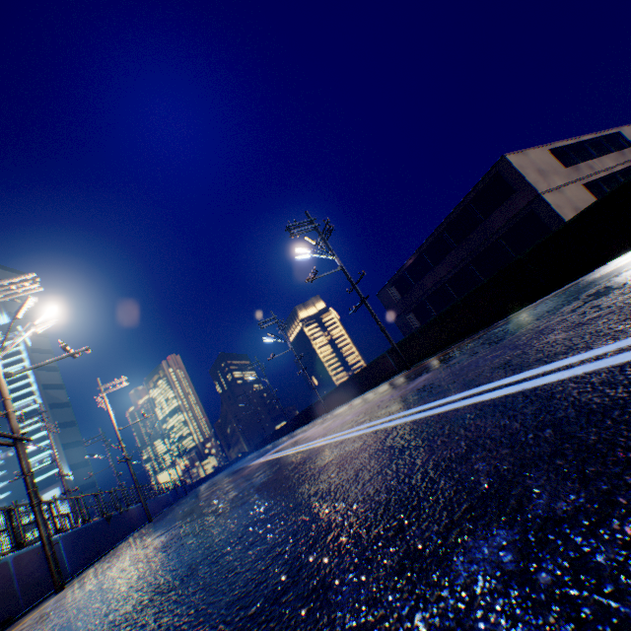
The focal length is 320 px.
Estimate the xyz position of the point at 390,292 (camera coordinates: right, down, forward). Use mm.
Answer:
(7135, -2192, 29844)

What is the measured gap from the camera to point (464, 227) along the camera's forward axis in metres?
21.9

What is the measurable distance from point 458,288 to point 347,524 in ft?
82.7

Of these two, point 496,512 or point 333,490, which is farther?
point 333,490

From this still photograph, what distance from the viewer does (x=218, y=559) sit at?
2223 mm

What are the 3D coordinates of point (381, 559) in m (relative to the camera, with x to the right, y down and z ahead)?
(0.22, 0.82, 1.05)

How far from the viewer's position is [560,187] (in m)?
18.0

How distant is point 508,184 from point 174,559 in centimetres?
2253

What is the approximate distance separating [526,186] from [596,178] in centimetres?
690

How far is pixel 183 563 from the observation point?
9.00 ft

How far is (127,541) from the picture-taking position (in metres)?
12.2

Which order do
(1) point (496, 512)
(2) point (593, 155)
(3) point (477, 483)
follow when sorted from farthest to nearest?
1. (2) point (593, 155)
2. (3) point (477, 483)
3. (1) point (496, 512)

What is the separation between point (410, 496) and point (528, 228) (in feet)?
71.7

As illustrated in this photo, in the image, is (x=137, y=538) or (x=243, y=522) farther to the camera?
(x=137, y=538)

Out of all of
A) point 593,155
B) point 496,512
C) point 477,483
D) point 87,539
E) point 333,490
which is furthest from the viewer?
point 593,155

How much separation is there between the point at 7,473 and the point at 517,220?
285ft

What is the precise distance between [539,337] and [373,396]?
7575 mm

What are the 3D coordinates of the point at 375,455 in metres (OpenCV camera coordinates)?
(0.47, 1.11, 2.51)

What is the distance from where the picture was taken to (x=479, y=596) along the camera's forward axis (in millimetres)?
694

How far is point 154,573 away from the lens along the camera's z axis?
10.1 feet

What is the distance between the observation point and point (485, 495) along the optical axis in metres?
1.06

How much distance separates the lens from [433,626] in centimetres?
69

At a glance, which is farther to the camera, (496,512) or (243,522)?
(243,522)
